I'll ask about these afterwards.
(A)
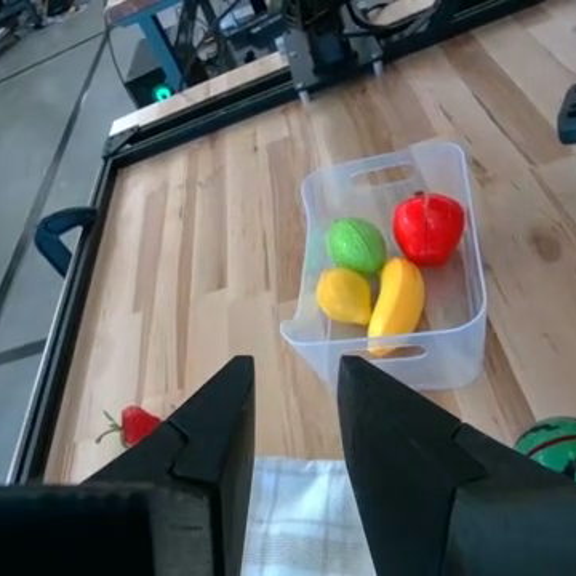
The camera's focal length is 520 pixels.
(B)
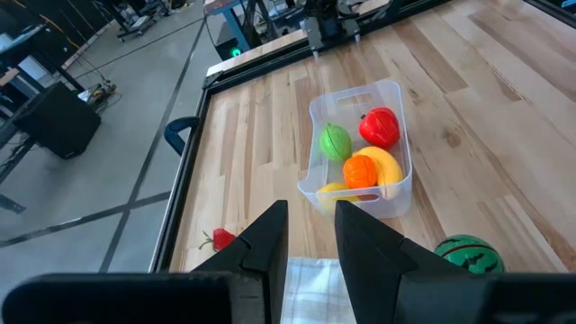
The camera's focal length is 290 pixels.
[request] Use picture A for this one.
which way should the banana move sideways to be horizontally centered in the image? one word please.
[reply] left
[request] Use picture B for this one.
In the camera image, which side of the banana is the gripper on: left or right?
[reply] left
